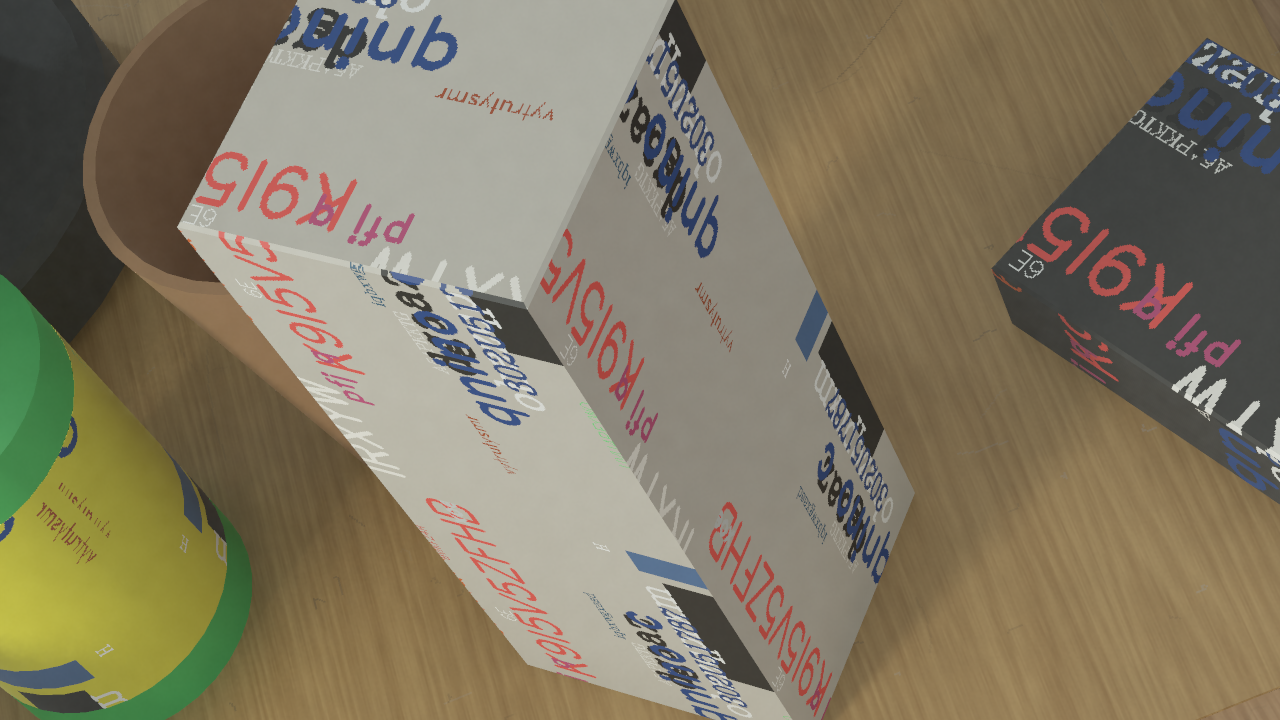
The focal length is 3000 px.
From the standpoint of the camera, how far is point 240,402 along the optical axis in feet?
2.463

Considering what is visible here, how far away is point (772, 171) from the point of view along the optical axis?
29.02 inches

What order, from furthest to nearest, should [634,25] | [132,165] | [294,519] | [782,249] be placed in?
[294,519] → [132,165] → [782,249] → [634,25]

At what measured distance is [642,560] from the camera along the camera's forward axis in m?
0.590

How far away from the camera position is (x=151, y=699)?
702 millimetres

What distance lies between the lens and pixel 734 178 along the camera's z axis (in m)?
0.560

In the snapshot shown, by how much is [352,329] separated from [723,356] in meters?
0.075

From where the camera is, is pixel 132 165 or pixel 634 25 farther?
pixel 132 165

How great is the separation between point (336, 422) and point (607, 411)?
0.257 feet

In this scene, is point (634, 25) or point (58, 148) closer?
point (634, 25)

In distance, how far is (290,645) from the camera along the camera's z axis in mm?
711

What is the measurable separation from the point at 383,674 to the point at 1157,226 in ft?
0.675

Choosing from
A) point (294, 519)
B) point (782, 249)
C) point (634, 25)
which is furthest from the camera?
point (294, 519)

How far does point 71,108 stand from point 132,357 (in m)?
0.066

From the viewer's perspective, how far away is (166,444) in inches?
29.57

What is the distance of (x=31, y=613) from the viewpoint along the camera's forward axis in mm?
659

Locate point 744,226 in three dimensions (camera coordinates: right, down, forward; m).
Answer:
(0.020, -0.025, 0.568)

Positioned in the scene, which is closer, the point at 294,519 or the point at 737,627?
the point at 737,627

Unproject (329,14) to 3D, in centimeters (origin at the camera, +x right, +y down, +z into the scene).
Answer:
(-5.6, -6.3, 54.4)

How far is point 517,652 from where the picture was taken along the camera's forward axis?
691 millimetres

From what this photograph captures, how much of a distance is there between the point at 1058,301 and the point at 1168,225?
0.030 meters

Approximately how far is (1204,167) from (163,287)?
0.759 ft

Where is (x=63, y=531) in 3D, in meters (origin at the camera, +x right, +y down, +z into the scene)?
(-0.124, 0.037, 0.646)
